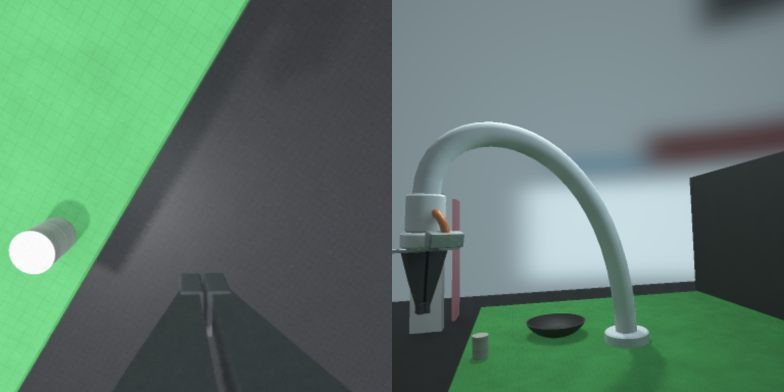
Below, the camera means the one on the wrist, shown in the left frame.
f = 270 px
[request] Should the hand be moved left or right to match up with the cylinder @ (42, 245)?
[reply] left
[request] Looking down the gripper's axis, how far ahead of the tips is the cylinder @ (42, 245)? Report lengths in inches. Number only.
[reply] 2.3
